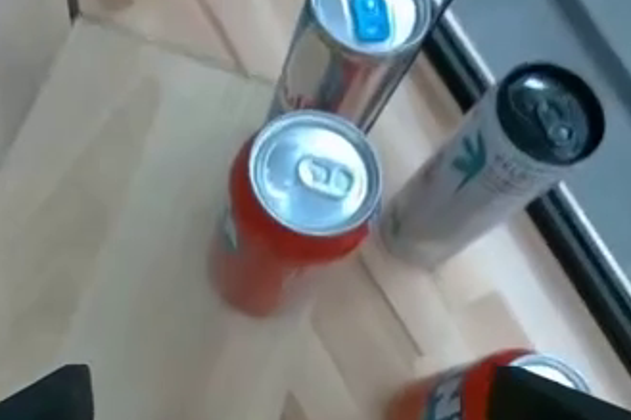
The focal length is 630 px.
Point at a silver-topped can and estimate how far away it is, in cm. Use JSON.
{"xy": [369, 8], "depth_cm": 25.9}
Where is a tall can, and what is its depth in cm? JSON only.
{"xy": [530, 131], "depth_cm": 28.5}
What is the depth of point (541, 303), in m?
0.434
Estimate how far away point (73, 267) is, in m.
0.349
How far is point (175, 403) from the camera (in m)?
0.336
